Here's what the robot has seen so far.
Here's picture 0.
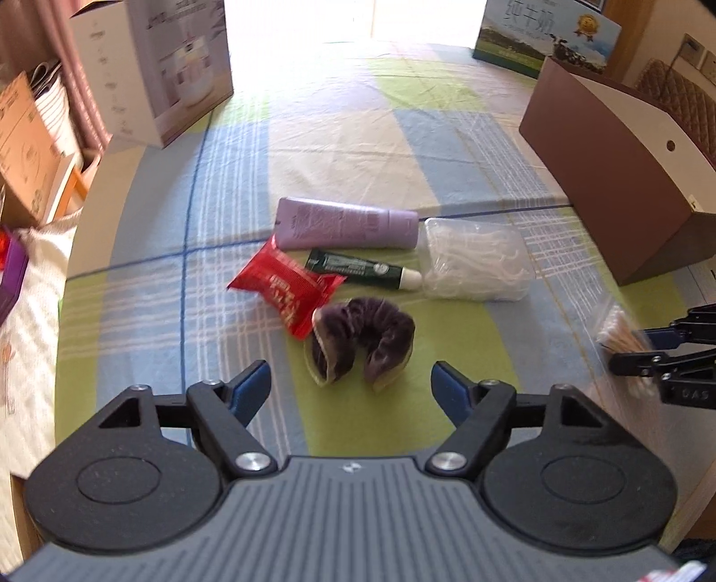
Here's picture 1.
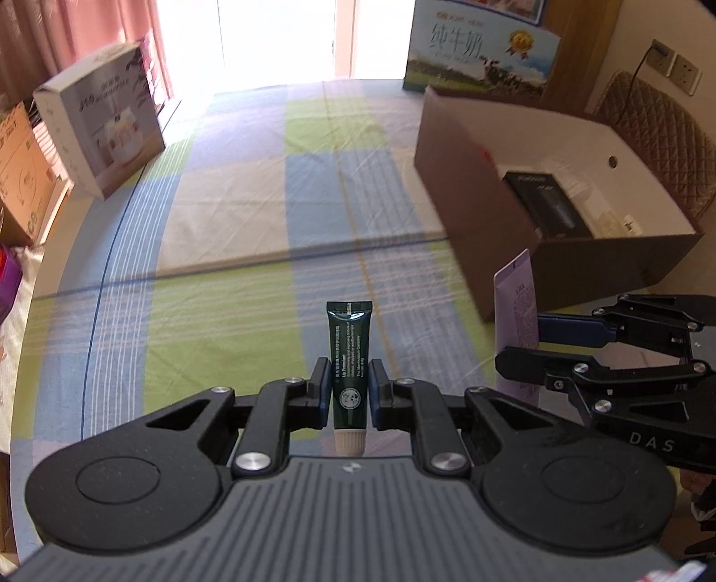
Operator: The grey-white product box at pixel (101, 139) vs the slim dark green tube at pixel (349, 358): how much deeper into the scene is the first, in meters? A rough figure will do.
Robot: Around 0.16 m
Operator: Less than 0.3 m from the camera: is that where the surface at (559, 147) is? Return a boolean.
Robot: False
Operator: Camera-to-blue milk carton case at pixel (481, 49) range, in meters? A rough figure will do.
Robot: Around 0.46 m
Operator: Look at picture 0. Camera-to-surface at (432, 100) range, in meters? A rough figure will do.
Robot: Around 0.39 m
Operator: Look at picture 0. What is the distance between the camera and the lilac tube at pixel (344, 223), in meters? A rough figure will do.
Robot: Around 0.24 m
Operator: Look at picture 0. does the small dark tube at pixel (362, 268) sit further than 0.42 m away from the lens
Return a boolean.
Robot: False
